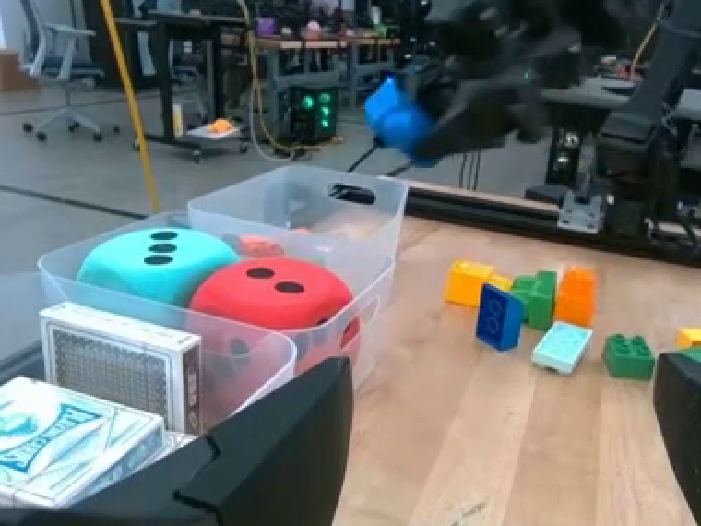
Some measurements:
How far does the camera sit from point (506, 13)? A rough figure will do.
18 in
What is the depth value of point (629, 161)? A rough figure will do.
26 in
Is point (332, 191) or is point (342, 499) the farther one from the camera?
Point (332, 191)
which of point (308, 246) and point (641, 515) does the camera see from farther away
Point (308, 246)
